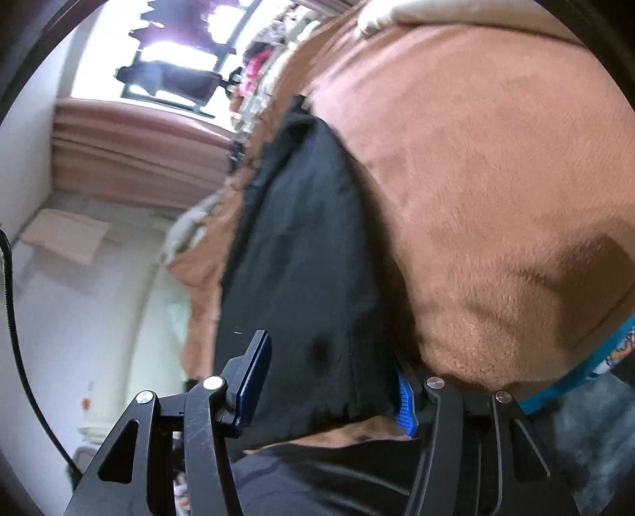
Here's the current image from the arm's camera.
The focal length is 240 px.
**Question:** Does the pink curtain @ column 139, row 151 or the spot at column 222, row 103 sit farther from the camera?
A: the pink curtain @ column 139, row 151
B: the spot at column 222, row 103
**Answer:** B: the spot at column 222, row 103

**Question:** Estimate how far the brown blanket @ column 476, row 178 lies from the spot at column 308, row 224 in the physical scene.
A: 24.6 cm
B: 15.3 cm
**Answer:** B: 15.3 cm

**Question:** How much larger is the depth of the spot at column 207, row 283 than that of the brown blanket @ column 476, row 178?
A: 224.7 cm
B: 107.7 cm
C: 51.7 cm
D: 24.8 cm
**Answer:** B: 107.7 cm

